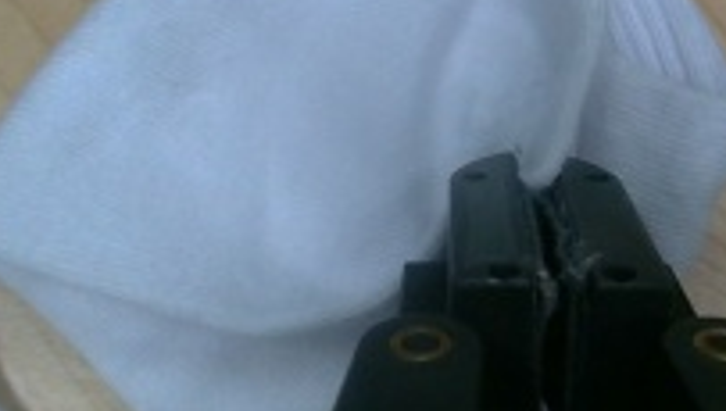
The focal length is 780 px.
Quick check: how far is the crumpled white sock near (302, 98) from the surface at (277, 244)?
~0.7 in
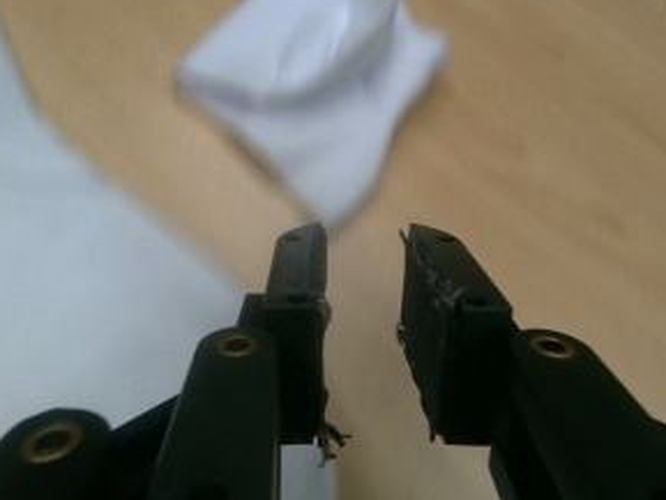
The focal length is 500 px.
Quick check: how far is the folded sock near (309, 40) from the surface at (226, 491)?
~7.4 in
